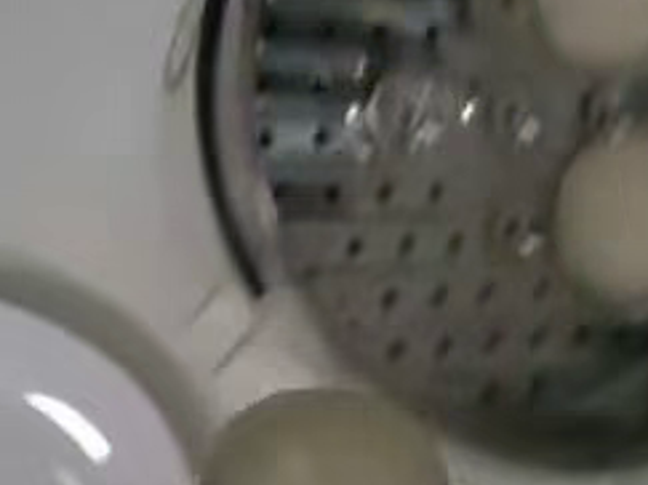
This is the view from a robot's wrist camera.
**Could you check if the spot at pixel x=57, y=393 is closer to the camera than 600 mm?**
Yes.

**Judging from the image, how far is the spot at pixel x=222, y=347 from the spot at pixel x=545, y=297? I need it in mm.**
193

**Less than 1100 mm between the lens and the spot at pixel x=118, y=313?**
Yes.

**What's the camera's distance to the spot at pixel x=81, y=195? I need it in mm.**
482

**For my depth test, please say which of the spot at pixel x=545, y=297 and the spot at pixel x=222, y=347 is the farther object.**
spot at pixel x=222, y=347

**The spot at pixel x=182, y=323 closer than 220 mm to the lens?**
No.

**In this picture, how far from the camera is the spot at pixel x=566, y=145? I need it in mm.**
415

